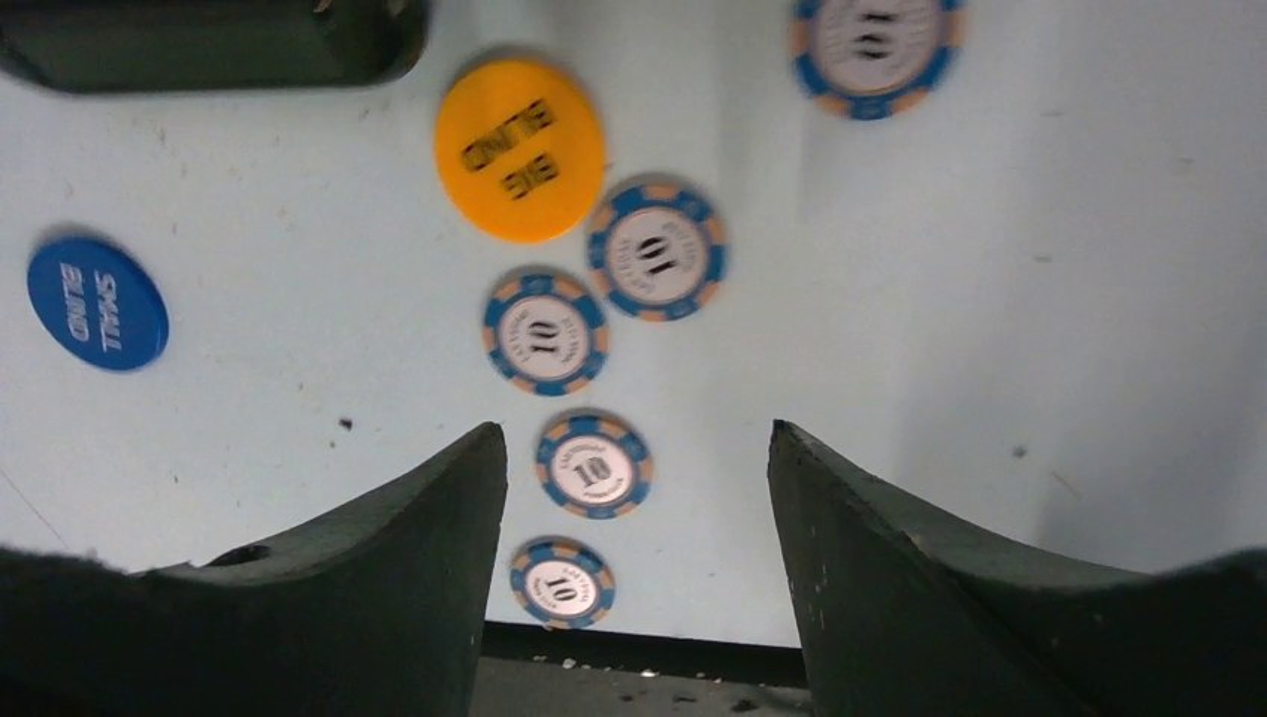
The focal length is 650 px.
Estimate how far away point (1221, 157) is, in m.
0.154
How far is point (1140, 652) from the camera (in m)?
0.044
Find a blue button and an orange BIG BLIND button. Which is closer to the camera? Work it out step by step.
Blue button: at (94, 295), depth ≈ 21.7 cm
Orange BIG BLIND button: at (520, 157), depth ≈ 17.7 cm
Depths: 17.7 < 21.7
Answer: orange BIG BLIND button
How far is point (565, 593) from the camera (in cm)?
24.3
